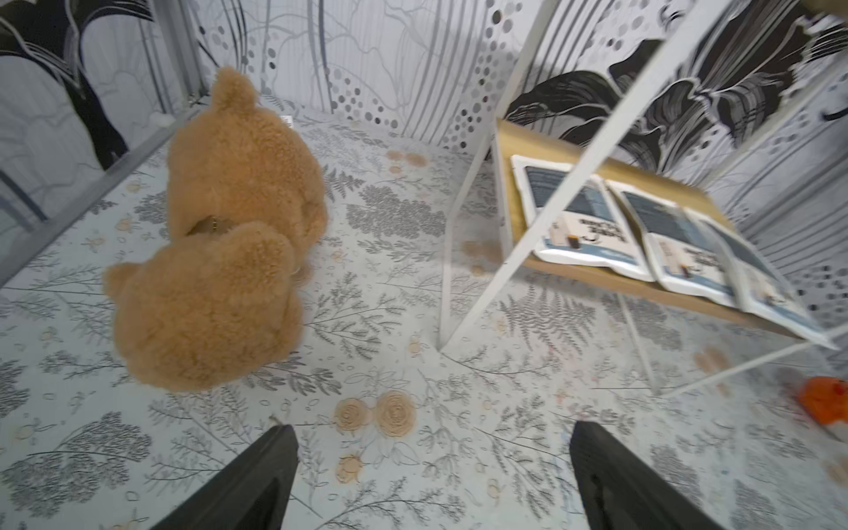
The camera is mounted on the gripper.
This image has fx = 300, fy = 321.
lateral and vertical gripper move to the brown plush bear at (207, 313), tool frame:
14.7 cm left, 2.7 cm down.
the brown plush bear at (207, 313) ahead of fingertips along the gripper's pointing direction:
10.1 cm.
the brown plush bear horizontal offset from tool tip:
14.7 cm left.
